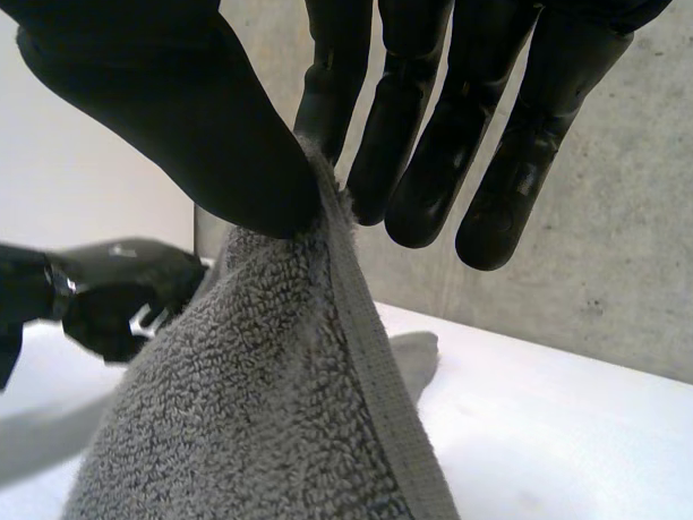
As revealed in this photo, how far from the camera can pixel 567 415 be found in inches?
17.80

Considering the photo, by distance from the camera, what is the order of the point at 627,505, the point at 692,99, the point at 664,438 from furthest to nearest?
1. the point at 692,99
2. the point at 664,438
3. the point at 627,505

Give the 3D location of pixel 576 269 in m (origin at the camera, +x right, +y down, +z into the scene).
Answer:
(0.315, 0.012, 0.606)

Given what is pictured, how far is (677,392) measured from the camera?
20.87 inches

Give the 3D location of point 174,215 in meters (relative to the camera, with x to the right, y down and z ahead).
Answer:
(-0.356, -0.092, 0.925)

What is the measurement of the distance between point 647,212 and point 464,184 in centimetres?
23.7

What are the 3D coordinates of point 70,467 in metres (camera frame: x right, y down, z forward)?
(-0.207, 0.156, 0.333)

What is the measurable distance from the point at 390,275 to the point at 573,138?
34.2 centimetres

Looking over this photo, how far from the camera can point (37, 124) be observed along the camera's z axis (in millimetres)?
677

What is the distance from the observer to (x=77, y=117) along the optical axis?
727 mm

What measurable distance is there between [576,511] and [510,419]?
0.377ft

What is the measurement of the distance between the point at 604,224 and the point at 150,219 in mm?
783

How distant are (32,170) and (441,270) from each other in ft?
2.145

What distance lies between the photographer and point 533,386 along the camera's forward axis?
507 mm

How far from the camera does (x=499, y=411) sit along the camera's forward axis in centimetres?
44.5

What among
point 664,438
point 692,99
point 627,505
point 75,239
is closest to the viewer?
point 627,505

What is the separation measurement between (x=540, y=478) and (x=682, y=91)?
474 millimetres

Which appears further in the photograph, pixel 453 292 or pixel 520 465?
pixel 453 292

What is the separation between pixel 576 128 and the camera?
580 millimetres

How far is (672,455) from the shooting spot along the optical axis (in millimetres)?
402

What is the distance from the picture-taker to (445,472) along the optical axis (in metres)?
0.350

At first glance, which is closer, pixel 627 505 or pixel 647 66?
pixel 627 505

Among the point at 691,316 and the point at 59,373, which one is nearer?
the point at 59,373
